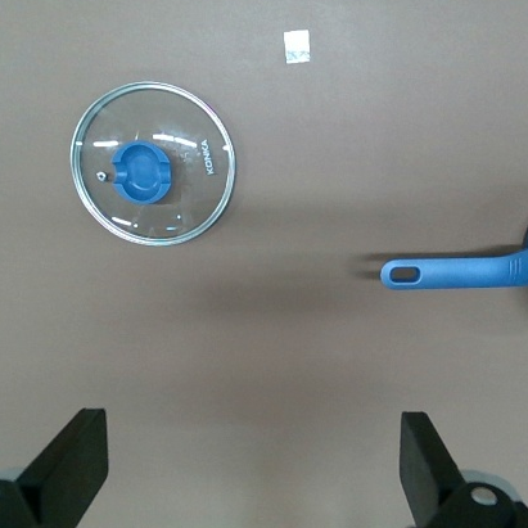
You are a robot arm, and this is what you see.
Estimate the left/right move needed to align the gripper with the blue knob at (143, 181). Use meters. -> left: 0.130 m
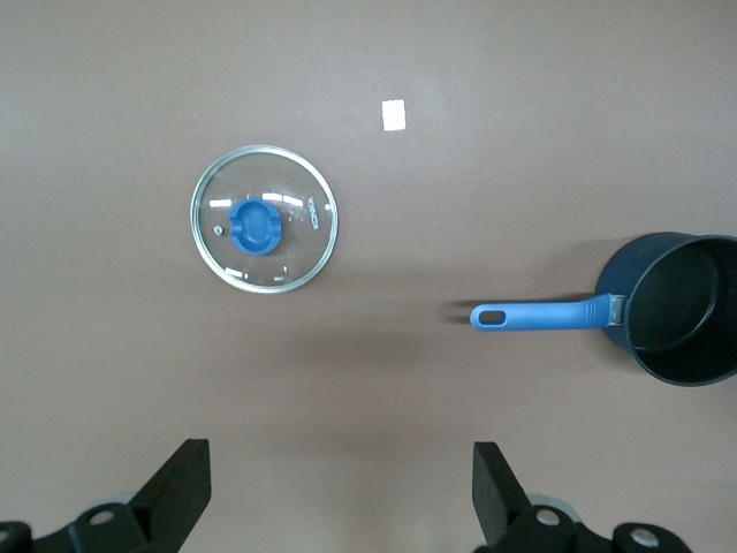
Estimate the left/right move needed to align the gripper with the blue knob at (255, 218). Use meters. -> left: 0.116 m
